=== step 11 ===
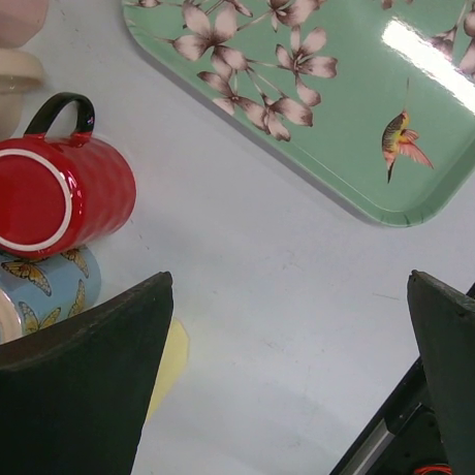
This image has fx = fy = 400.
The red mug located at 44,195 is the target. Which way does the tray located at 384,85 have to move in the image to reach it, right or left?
left
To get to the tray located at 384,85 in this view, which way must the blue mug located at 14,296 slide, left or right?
right
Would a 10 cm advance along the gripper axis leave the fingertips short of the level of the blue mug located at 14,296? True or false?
false
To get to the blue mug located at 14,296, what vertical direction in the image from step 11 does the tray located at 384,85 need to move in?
down
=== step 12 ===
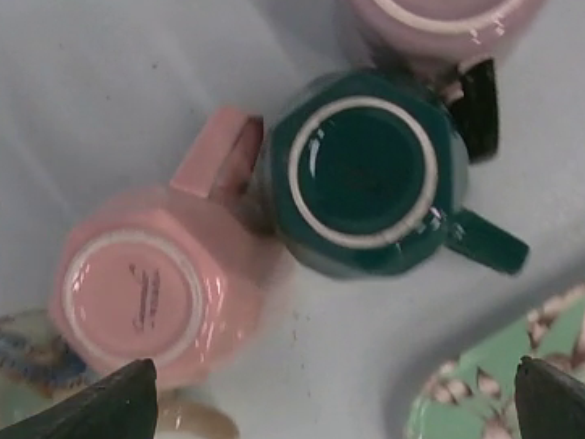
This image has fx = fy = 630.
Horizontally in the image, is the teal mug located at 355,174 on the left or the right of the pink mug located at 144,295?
right
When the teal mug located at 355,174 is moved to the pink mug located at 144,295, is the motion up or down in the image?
down
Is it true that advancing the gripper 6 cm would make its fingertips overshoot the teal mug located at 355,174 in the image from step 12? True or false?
false
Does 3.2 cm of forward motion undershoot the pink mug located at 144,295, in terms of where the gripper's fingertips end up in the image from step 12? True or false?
true
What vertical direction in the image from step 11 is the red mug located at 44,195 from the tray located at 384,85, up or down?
down
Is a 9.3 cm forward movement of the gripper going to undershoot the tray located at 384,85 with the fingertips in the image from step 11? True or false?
true
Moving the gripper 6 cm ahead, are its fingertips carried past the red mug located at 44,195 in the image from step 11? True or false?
false
